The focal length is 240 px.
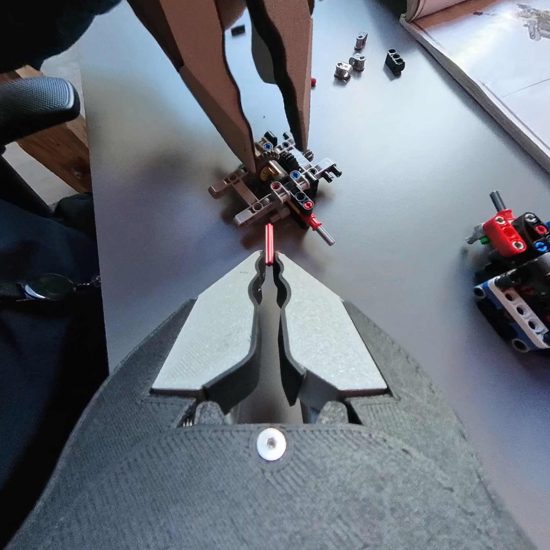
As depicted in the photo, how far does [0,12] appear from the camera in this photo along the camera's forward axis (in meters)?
0.18

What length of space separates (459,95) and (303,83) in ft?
0.52

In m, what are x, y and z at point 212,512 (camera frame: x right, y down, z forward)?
(-0.011, 0.040, 0.040)

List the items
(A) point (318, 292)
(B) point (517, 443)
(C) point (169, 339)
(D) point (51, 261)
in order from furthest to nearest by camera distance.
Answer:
(D) point (51, 261), (B) point (517, 443), (A) point (318, 292), (C) point (169, 339)

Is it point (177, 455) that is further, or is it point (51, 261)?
point (51, 261)

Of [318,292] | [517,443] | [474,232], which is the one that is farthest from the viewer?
[474,232]

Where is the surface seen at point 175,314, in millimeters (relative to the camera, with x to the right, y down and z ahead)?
(-37, 14, 88)

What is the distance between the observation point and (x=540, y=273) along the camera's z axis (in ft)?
0.39

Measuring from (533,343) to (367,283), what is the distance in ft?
0.27

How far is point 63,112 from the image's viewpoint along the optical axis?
288mm

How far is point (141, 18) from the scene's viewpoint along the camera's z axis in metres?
0.11

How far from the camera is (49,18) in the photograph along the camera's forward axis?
190 mm

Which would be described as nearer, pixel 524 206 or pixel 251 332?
pixel 251 332

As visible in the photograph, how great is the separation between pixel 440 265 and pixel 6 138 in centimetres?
47.3

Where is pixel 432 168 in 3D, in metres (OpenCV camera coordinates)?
(0.118, -0.080, 0.186)

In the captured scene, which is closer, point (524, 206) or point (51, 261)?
point (524, 206)

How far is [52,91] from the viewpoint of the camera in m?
0.29

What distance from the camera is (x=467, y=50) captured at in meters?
0.22

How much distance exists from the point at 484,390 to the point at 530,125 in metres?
0.20

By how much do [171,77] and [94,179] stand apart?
0.14m

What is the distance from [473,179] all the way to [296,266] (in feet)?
0.52

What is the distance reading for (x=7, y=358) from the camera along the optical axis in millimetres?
163

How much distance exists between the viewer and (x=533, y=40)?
21.3cm
